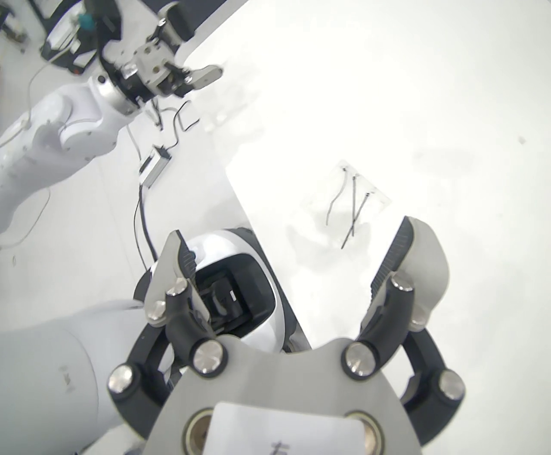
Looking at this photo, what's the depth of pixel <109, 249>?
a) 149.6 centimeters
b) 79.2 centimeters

a)

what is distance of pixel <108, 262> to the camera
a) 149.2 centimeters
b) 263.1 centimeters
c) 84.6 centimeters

a)

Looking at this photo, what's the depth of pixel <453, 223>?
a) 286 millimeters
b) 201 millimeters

a)

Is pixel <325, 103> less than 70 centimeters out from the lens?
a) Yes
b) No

a)

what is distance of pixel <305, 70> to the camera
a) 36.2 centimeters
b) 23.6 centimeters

a)

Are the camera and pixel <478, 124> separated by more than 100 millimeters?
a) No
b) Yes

b)

